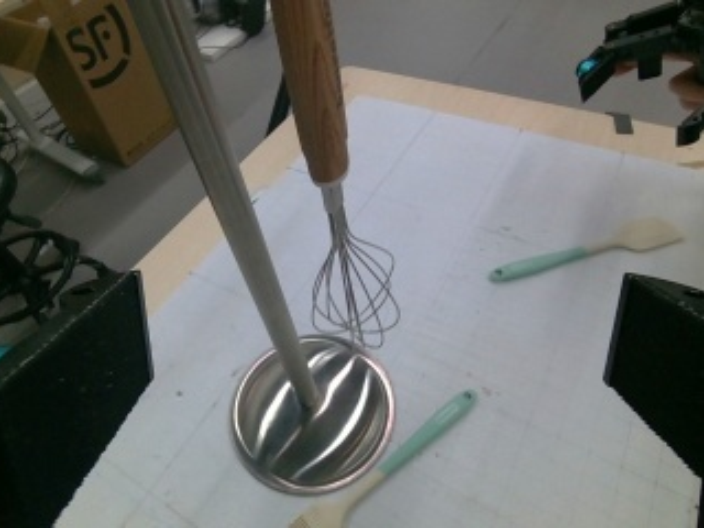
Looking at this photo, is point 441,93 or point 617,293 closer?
point 617,293

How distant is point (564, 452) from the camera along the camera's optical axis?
0.388 m

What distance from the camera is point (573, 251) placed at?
0.511 meters

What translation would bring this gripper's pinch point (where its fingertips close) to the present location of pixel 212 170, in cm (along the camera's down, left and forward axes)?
(-4.9, 6.6, 9.5)

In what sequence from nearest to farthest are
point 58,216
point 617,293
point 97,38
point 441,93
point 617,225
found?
1. point 617,293
2. point 617,225
3. point 441,93
4. point 97,38
5. point 58,216

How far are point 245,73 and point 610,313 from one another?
1941 mm

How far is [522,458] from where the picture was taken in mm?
387

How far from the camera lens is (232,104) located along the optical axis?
6.247 ft

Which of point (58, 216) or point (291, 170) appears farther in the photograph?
point (58, 216)

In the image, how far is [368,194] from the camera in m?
0.598

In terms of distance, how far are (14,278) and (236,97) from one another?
1096 mm

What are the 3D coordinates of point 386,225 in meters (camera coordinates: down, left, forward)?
(-0.045, -0.039, 0.561)

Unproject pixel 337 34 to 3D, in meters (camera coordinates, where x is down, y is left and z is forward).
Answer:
(-1.059, 0.069, 2.190)

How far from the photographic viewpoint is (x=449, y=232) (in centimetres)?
54.8

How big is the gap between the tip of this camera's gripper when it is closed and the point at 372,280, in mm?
401

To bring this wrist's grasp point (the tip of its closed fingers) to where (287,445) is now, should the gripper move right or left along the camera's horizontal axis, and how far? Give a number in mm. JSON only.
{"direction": "left", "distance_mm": 59}

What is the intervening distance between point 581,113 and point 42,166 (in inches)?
73.17

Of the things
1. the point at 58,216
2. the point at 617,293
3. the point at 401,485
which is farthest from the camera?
the point at 58,216

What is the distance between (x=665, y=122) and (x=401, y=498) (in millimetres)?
1674

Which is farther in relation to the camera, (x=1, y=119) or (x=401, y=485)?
(x=1, y=119)

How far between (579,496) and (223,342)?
1.104 feet

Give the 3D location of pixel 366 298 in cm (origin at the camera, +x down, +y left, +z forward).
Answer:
(3.5, -1.4, 49.8)

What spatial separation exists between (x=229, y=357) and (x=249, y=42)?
212.9 centimetres

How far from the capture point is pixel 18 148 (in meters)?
1.855

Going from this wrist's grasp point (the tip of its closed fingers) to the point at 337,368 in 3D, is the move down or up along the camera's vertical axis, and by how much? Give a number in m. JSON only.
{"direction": "down", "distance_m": 0.089}

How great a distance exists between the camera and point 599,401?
412 mm

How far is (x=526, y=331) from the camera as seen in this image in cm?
46.0
